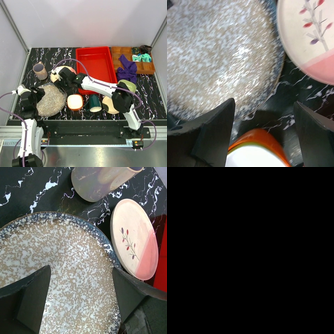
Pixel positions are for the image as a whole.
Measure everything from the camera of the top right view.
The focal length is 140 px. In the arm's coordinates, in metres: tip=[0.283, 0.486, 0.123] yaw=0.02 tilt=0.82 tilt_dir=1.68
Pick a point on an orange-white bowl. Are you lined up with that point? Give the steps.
Orange-white bowl: pixel (255, 153)
Where the gripper would land if lowered straight down: (268, 94)
Offset right in the picture ≈ -0.012 m
Offset up in the picture ≈ -0.072 m
Picture right, in the arm's axes = (cos(yaw), sin(yaw)) = (cos(0.02), sin(0.02)) = (1.000, 0.020)
Picture up, in the arm's axes = (-sin(yaw), cos(yaw)) = (-0.020, 1.000)
Move = offset right · picture right + offset up · picture up = -0.012 · (1.000, 0.020) + (-0.072) · (-0.020, 1.000) = (-0.011, -0.072) m
Target = tip + move = (0.283, 0.486) + (-0.011, -0.072) = (0.272, 0.414) m
Length of the move = √((-0.011)² + (-0.072)²) = 0.073 m
Lined up (within 0.02 m)? 0.073 ≥ 0.02, so no
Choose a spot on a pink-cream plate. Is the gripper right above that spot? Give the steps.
Pink-cream plate: pixel (330, 39)
Where the gripper would land if lowered straight down: (268, 94)
Offset right in the picture ≈ 0.099 m
Offset up in the picture ≈ 0.088 m
Picture right, in the arm's axes = (cos(yaw), sin(yaw)) = (cos(0.02), sin(0.02)) = (1.000, 0.020)
Picture up, in the arm's axes = (-sin(yaw), cos(yaw)) = (-0.020, 1.000)
Move = offset right · picture right + offset up · picture up = 0.099 · (1.000, 0.020) + 0.088 · (-0.020, 1.000) = (0.097, 0.090) m
Target = tip + move = (0.283, 0.486) + (0.097, 0.090) = (0.380, 0.576) m
Length of the move = √(0.097² + 0.090²) = 0.132 m
Lined up (within 0.02 m)? 0.132 ≥ 0.02, so no
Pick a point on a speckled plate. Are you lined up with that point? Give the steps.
Speckled plate: pixel (209, 53)
Where the gripper would land if lowered straight down: (268, 94)
Offset right in the picture ≈ -0.106 m
Offset up in the picture ≈ 0.074 m
Picture right, in the arm's axes = (cos(yaw), sin(yaw)) = (cos(0.02), sin(0.02)) = (1.000, 0.020)
Picture up, in the arm's axes = (-sin(yaw), cos(yaw)) = (-0.020, 1.000)
Move = offset right · picture right + offset up · picture up = -0.106 · (1.000, 0.020) + 0.074 · (-0.020, 1.000) = (-0.107, 0.072) m
Target = tip + move = (0.283, 0.486) + (-0.107, 0.072) = (0.176, 0.558) m
Length of the move = √((-0.107)² + 0.072²) = 0.129 m
Lined up (within 0.02 m)? 0.129 ≥ 0.02, so no
